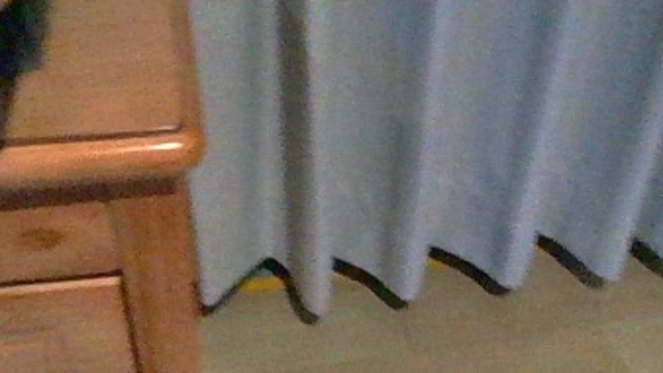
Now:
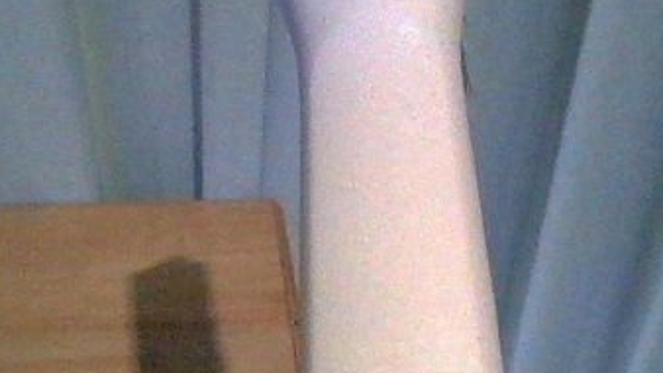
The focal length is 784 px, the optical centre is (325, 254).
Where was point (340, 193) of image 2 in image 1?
out of view
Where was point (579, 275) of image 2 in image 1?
out of view
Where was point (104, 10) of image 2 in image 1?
out of view
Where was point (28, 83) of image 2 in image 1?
out of view
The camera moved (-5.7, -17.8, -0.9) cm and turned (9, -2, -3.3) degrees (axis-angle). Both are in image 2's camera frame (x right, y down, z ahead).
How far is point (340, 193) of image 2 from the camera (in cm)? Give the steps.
Same point in image 1: out of view, so can't triangulate
Depth ~ 9.1 cm
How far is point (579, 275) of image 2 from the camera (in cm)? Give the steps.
Same point in image 1: out of view, so can't triangulate
Depth ~ 83.4 cm
